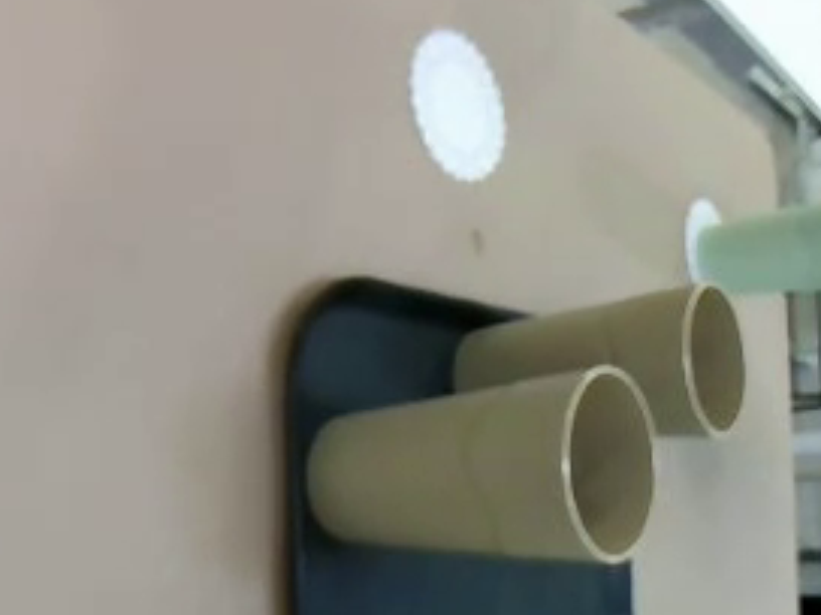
<question>If the tan cup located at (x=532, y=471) drifted to the right in the image, would it gain clearance from the pale mint green tumbler?</question>
<answer>No</answer>
<question>In a per-half count of items, which half's total, left or right, does the pale mint green tumbler not add to?</question>
<answer>Left</answer>
<question>Using top-left origin pixel coordinates, which of the pale mint green tumbler or the tan cup has the minimum vertical coordinate?</question>
<answer>The pale mint green tumbler</answer>
<question>Starting at the camera, which would the arm touch after the longer straight move, the pale mint green tumbler or the tan cup?</question>
<answer>The pale mint green tumbler</answer>
